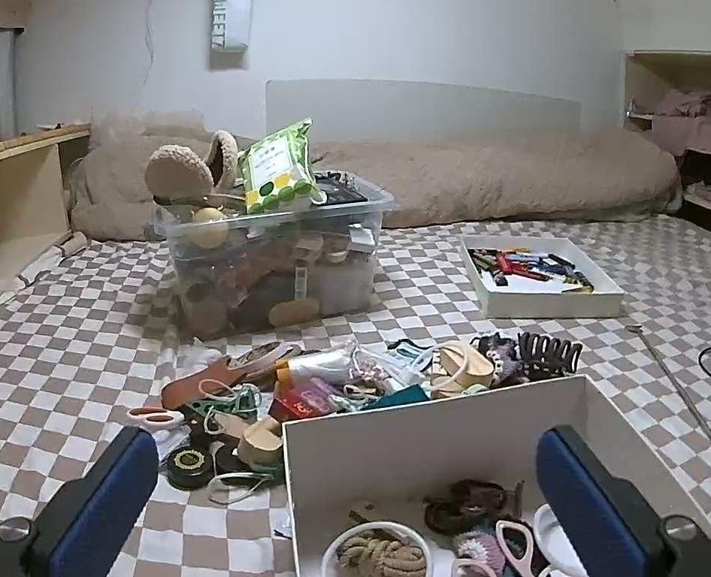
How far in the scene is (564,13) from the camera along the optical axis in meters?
1.398

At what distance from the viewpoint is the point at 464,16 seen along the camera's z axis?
4.471ft

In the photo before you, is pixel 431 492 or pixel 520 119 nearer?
pixel 431 492

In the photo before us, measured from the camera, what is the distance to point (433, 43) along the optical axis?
4.555ft

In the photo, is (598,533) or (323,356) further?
(323,356)

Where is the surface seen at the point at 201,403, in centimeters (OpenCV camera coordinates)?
(-17.6, 13.2, 49.7)

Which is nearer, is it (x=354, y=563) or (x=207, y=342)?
(x=354, y=563)

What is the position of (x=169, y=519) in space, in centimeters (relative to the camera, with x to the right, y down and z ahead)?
(-16.8, 20.9, 35.7)

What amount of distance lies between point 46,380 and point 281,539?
419 millimetres

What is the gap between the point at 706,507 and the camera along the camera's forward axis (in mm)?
324

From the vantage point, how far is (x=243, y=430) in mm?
477

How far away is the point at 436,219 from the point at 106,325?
879 mm

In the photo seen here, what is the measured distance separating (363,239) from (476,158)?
2.237 ft

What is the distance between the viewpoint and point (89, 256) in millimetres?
971

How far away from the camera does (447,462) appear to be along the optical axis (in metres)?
0.360

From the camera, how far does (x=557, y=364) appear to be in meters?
0.559

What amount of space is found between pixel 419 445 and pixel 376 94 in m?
1.313

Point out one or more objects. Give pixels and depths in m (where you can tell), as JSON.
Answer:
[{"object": "white ring", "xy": [376, 566]}, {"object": "round black tin", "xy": [192, 465], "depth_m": 0.415}, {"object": "white box", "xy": [423, 409], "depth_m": 0.340}, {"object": "dark hair tie", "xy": [464, 506]}, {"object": "clear tub", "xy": [273, 266]}]
